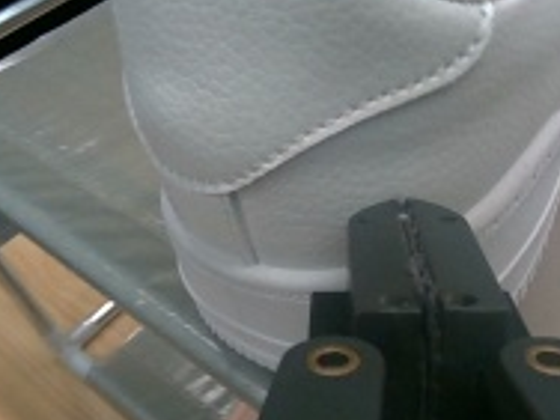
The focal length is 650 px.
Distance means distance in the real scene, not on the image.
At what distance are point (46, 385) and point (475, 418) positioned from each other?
1.151ft

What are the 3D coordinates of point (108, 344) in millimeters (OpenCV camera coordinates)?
(-100, 79, 392)

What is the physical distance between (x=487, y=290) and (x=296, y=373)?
0.091 feet

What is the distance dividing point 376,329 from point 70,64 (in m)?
0.213

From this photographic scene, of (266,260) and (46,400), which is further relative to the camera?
(46,400)

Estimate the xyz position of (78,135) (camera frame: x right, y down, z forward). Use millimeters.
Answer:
(-66, -25, 224)

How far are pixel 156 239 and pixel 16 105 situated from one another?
0.098m

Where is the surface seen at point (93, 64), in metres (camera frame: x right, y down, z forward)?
(-0.070, -0.056, 0.256)

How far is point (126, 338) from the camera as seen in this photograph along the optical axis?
393 mm

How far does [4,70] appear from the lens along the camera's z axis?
26.2cm

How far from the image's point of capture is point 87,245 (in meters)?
0.179

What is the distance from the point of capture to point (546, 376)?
6.6cm

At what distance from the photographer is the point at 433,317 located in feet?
0.258

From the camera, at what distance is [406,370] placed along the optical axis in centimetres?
7.9

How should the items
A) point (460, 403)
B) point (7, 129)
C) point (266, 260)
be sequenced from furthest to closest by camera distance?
point (7, 129)
point (266, 260)
point (460, 403)

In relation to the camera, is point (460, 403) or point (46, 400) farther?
point (46, 400)

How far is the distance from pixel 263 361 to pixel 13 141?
0.142 metres

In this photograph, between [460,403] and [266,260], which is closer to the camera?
[460,403]

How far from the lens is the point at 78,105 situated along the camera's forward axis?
23.7 cm

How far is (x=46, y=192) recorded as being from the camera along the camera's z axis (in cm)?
20.0

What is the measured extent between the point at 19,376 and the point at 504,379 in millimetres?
376

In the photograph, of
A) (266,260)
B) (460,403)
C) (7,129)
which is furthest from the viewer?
(7,129)

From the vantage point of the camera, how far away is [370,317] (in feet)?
0.260
